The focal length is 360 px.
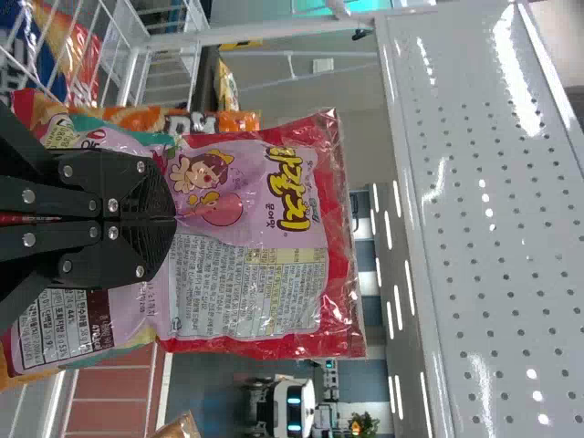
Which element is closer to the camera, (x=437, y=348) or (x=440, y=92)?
(x=437, y=348)

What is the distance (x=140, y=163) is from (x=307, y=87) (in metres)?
1.95

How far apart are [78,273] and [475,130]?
38.7 centimetres

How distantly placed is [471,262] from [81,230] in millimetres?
313

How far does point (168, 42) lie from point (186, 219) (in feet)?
1.40

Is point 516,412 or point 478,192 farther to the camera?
point 478,192

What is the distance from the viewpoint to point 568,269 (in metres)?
0.31

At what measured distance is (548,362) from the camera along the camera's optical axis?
0.28 meters

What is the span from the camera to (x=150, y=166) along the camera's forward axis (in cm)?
15.2

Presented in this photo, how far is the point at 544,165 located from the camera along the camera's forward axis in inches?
13.87

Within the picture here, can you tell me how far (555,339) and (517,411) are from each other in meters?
0.07

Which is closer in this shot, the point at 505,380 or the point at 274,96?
the point at 505,380

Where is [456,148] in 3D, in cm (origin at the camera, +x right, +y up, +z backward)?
(16.7, 7.2, -37.4)

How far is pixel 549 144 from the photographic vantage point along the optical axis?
14.20 inches

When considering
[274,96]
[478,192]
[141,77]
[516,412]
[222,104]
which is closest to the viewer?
[516,412]

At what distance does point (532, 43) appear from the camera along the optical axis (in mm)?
415

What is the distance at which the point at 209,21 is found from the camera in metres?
2.43

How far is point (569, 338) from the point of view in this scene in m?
0.29

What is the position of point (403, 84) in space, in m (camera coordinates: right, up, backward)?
(0.125, 0.155, -0.417)

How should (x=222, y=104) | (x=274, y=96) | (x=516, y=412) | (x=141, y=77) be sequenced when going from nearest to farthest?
(x=516, y=412) → (x=141, y=77) → (x=222, y=104) → (x=274, y=96)

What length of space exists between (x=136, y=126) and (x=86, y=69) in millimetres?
159

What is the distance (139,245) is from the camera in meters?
0.15

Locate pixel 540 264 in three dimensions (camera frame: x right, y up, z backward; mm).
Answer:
(217, -42, -316)
